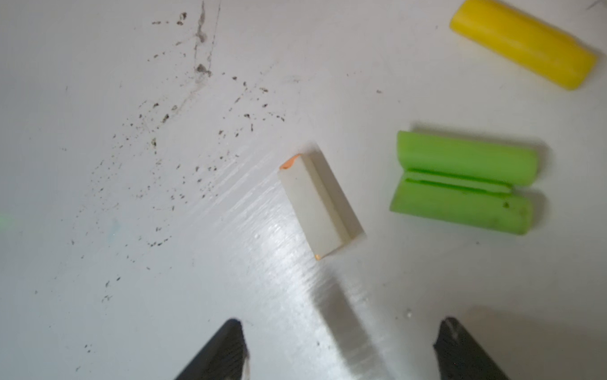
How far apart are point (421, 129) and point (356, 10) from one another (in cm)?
5.3

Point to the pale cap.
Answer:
(321, 206)

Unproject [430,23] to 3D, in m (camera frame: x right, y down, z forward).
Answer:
(0.047, -0.057, 0.102)

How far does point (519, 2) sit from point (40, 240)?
278 mm

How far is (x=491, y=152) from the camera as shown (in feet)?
0.285

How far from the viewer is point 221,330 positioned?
3.77 inches

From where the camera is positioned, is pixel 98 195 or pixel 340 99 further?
pixel 98 195

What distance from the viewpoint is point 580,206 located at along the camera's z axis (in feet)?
0.269

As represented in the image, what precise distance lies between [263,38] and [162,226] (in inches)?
3.95

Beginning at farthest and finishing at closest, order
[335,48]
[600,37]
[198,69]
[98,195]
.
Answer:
[98,195], [198,69], [335,48], [600,37]

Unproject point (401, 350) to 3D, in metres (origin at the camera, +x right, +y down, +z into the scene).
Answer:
(0.036, 0.053, 0.108)

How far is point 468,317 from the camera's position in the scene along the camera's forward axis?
0.319 feet

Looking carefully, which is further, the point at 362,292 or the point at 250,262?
the point at 250,262

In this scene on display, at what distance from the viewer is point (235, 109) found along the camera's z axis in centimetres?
14.3

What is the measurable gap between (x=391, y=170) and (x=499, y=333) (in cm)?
6.0

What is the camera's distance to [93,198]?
0.620 feet

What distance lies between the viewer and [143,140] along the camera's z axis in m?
0.171

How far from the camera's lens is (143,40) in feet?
0.571
